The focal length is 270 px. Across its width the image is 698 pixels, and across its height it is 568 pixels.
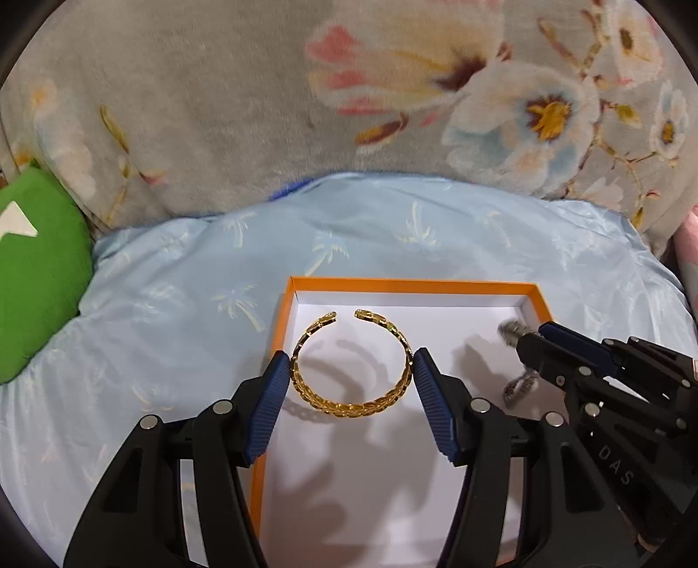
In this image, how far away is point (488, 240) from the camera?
0.755 ft

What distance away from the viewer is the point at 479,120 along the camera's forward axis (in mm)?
217

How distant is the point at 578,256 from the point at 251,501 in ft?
1.24

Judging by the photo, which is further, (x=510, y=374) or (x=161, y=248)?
(x=161, y=248)

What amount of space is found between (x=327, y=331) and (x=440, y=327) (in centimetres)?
8.6

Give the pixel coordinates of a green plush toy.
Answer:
[35,271]

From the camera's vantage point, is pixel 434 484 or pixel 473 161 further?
pixel 473 161

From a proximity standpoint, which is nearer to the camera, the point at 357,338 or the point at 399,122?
the point at 357,338

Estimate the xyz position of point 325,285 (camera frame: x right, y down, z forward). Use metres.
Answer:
(-0.017, 0.001, 0.199)

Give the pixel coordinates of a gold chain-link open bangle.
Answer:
(354, 369)

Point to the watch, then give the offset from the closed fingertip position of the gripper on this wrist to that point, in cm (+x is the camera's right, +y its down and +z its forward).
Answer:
(513,332), offset (9.9, -0.6, 0.7)

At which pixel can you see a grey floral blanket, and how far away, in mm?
(262, 109), 204 mm

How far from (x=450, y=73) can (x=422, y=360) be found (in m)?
0.24

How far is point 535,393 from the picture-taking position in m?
0.16

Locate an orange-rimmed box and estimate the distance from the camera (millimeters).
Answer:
(410, 286), 196 millimeters

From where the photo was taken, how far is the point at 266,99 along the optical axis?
196 mm

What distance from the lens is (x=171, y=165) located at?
224 mm

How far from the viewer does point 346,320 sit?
20.1cm

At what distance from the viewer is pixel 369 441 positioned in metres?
0.14

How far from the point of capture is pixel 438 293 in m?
0.20

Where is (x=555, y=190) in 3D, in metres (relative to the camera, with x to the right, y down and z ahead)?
(0.299, -0.135, 0.287)

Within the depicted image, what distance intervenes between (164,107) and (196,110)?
0.04 m
